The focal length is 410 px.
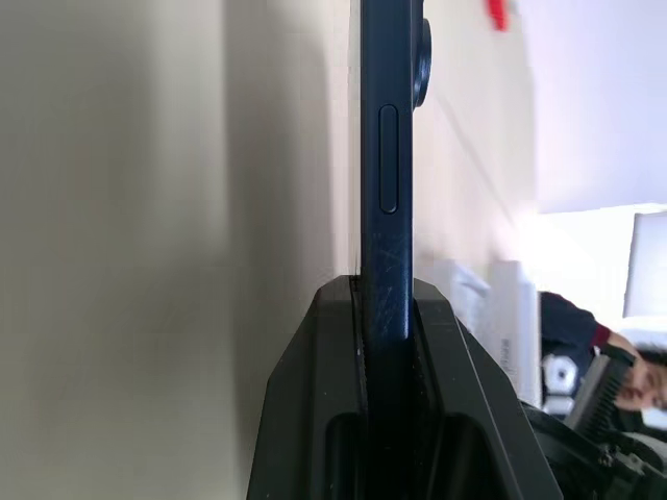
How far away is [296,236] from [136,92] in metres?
0.060

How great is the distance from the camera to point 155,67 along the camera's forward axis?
0.093 meters

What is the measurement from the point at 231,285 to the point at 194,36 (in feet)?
0.209

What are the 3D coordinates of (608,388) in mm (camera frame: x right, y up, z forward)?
(140, -70, 207)

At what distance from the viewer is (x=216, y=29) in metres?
0.108

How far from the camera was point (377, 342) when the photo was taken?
68mm

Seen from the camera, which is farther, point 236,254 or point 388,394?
point 236,254

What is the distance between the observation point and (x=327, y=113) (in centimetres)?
15.2

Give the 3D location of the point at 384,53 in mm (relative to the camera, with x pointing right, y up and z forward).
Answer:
(9, 36, 74)

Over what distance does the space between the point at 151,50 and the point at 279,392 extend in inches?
3.17

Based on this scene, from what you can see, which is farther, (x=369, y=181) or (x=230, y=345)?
(x=230, y=345)

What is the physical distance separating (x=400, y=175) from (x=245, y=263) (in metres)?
0.055

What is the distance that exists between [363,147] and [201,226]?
0.047 metres

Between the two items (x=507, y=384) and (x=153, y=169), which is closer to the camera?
(x=507, y=384)

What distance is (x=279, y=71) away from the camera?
130mm

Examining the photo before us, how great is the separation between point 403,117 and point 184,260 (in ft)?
0.189

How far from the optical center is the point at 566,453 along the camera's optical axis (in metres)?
0.175

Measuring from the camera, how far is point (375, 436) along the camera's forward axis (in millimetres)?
66

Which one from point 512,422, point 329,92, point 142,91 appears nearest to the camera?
point 512,422

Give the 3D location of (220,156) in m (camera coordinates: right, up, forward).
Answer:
(-0.029, 0.025, 0.107)

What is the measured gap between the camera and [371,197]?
0.234ft

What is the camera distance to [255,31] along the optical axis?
4.76 inches

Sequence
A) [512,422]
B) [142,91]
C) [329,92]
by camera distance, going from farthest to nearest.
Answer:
[329,92], [142,91], [512,422]
